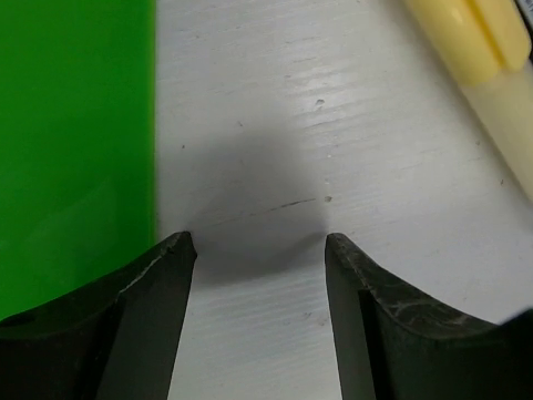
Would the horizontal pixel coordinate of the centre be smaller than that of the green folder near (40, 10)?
No.
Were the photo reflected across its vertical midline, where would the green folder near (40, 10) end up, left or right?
Right.
